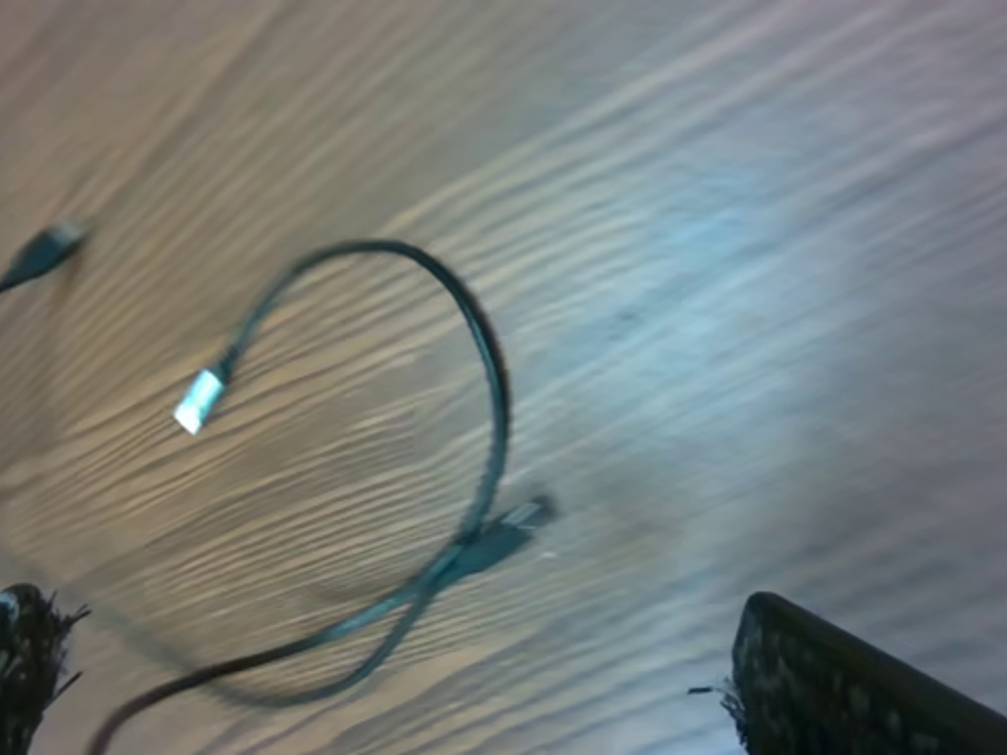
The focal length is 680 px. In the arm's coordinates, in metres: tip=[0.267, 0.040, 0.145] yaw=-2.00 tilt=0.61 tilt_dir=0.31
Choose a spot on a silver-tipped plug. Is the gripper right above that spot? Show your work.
Silver-tipped plug: at (206, 389)
Where the gripper would land: (599, 480)
Error right in the image ≈ -0.178 m
Error up in the image ≈ 0.029 m
Image right, in the arm's axes = (cos(yaw), sin(yaw)) = (cos(-2.00), sin(-2.00)) = (-0.416, -0.909)
Image up, in the arm's axes = (-sin(yaw), cos(yaw)) = (0.909, -0.416)
Move = error right × image right + error up × image up = -0.178 × (-0.416, -0.909) + 0.029 × (0.909, -0.416) = (0.100, 0.150) m
Target = tip + move = (0.267, 0.040) + (0.100, 0.150) = (0.367, 0.190) m
Distance to move = √(0.100² + 0.150²) = 0.180 m
Lined up (within 0.02 m)? 0.180 ≥ 0.02, so no
